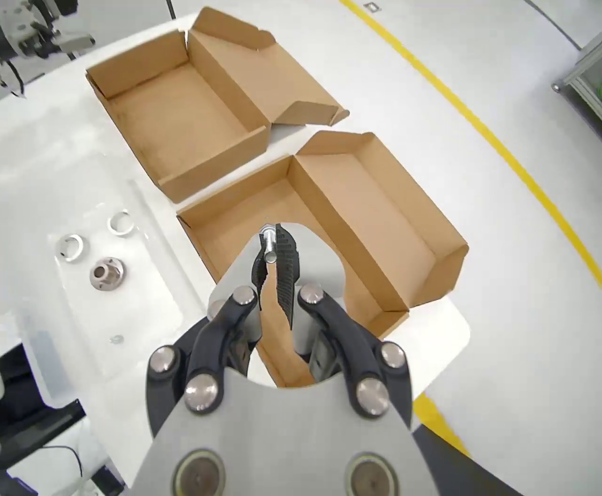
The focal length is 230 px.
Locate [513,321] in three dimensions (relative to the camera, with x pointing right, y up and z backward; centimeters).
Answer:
(124.9, -44.7, -117.6)

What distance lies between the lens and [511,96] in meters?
1.676

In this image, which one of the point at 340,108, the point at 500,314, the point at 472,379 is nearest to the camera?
the point at 340,108

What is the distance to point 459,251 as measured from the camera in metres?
0.448

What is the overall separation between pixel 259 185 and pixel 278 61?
426 millimetres

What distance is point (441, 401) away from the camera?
1.041 m

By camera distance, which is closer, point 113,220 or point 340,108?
point 113,220

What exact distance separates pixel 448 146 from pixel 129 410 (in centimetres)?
192.7

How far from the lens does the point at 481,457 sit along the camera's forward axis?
0.980 meters

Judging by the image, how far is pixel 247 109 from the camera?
43.8cm

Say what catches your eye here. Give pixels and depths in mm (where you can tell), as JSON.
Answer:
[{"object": "bolt", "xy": [267, 235], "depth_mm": 128}, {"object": "clear tray", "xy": [141, 300]}]

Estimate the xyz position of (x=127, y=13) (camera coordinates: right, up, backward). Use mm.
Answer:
(-1217, 1712, -1536)

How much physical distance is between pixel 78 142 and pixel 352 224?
55.7 cm

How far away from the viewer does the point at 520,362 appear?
3.668 feet

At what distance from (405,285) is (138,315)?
43.0cm

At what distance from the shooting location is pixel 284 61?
0.597 metres

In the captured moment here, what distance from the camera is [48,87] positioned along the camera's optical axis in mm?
469

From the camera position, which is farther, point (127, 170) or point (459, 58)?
point (459, 58)
